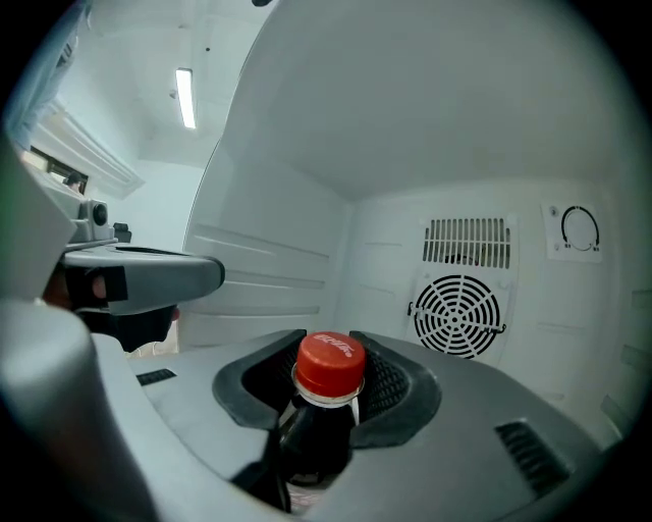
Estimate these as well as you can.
**Please estimate how far the fan grille located at 459,314 lies from the white fridge located at 305,266. (in m) A rough figure will do. Answer in JSON.**
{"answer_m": 0.20}

**Give me the depth of the fan grille located at 459,314. (in m) A rough figure will do. Answer in JSON.**
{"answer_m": 0.12}

**Relative to the spot at pixel 251,174, how far back does the white fridge located at 305,266 sit? (in m) A rough figure will do. Answer in JSON.**
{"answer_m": 0.06}

**Which is the more distant of the spot at pixel 337,299 and the spot at pixel 441,237? Answer in JSON.**
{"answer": "spot at pixel 337,299"}

**If you stretched a string from the spot at pixel 230,294 straight to the spot at pixel 444,190, how long would it be? (in m) A rough figure will do. Answer in JSON.**
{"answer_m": 0.27}

**What distance is the spot at pixel 444,190 from the camera at? (in m) A rough figure will do. Answer in JSON.**
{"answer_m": 0.14}

**Please tell me the depth of the spot at pixel 454,242 as seen from the camera. (in m) A rough figure will do. Answer in JSON.**
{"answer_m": 0.13}

